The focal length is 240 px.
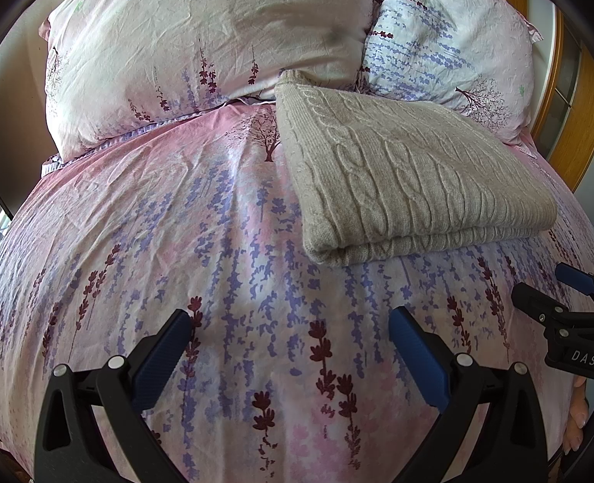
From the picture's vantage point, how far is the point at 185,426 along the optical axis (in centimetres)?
7.6

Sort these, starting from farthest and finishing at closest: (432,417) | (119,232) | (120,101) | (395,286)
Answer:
(120,101) > (119,232) > (395,286) > (432,417)

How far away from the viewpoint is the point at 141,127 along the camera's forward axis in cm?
26.0

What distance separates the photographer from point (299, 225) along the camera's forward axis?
0.147 metres

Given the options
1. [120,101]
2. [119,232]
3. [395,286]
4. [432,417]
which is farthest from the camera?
[120,101]

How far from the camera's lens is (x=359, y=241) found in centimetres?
11.4

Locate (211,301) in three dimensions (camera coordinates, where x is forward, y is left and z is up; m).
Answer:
(0.119, 0.046, -0.032)

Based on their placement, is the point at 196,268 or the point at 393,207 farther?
the point at 196,268

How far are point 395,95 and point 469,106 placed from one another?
13.6 centimetres

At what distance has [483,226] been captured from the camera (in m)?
0.125

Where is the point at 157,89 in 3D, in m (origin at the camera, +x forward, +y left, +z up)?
(0.206, 0.167, 0.185)

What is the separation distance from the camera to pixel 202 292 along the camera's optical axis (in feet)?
0.401

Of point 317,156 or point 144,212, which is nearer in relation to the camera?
point 317,156

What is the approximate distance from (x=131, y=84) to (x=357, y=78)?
302mm

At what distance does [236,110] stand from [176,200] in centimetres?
16.2

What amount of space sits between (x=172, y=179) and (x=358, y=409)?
21.8 centimetres

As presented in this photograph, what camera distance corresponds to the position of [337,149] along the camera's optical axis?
0.396 ft

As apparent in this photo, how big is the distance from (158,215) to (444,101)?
409 millimetres

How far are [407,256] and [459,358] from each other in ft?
0.275

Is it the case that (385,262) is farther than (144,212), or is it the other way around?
(144,212)

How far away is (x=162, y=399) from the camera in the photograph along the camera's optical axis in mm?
83

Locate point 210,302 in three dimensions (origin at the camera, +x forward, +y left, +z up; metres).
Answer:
(0.119, 0.046, -0.033)

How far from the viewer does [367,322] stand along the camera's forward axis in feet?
0.365
